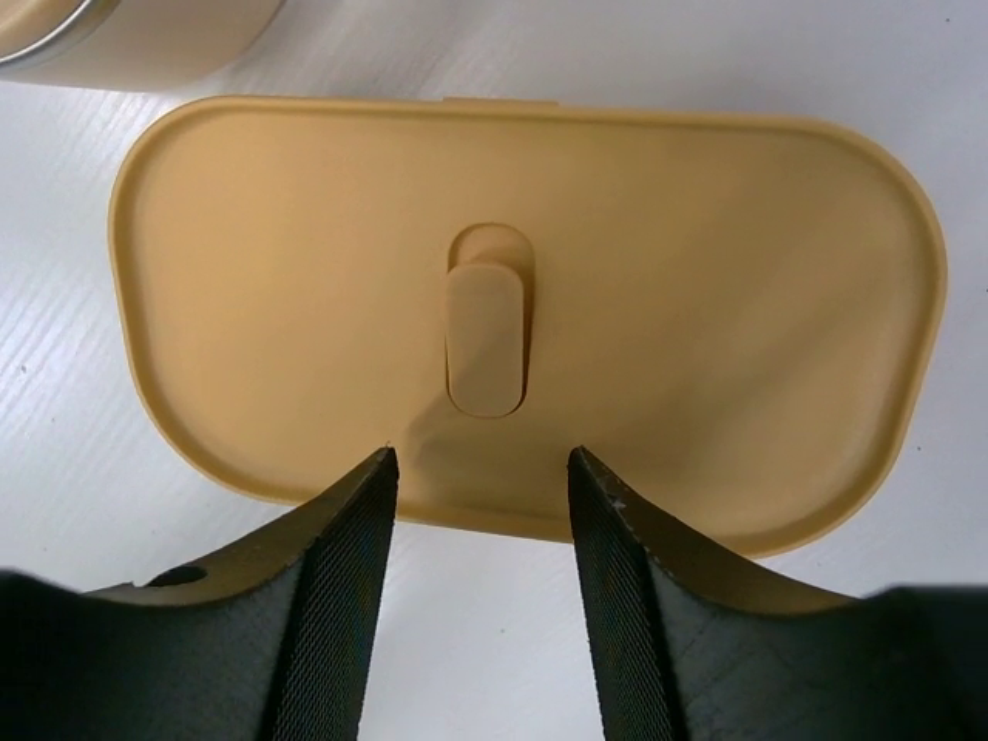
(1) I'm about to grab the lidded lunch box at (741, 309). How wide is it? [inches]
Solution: ~4.1 in
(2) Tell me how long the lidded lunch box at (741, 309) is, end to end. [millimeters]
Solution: ~188 mm
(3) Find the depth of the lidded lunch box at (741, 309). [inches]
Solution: ~5.1 in
